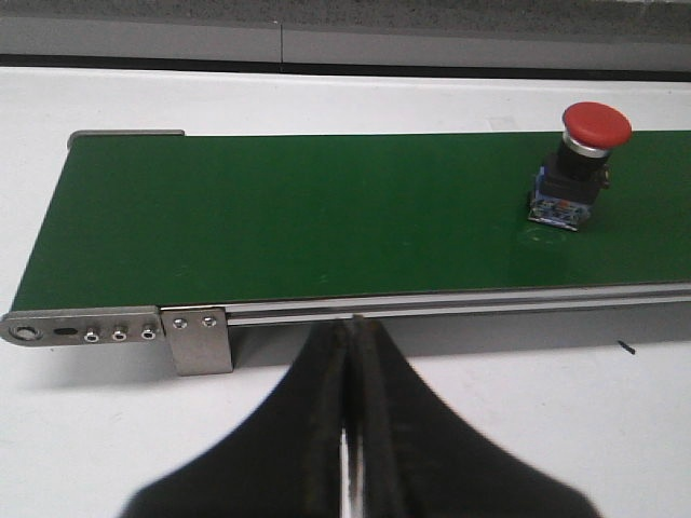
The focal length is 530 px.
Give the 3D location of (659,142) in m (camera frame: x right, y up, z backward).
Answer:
(0.246, 0.073, -0.421)

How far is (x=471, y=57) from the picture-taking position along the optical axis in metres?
0.593

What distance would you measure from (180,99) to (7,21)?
184mm

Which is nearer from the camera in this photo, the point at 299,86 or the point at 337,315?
the point at 337,315

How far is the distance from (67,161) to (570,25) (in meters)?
0.501

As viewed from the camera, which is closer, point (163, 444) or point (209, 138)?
point (163, 444)

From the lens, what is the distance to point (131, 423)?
31.0 centimetres

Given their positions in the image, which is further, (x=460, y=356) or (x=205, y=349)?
(x=460, y=356)

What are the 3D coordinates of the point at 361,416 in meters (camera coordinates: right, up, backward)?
(0.002, -0.030, -0.088)

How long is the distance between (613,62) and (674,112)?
0.087 m

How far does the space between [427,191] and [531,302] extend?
100 millimetres

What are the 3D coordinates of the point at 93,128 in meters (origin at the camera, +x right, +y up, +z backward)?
(-0.233, 0.098, -0.492)

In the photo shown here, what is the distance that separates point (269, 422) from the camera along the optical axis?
0.076 meters

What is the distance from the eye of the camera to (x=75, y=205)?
32.9 cm

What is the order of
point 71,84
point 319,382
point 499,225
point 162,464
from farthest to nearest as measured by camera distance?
1. point 71,84
2. point 499,225
3. point 162,464
4. point 319,382

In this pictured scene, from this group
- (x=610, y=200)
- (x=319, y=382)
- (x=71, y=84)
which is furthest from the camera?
(x=71, y=84)

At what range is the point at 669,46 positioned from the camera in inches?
23.69

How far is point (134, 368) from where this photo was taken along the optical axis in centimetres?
33.3

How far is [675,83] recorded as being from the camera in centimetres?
63.1

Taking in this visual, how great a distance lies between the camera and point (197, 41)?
55.4 centimetres

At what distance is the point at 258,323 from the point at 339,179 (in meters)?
0.118

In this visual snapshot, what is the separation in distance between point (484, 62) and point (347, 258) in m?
0.386

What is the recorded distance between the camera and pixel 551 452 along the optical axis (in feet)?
1.040
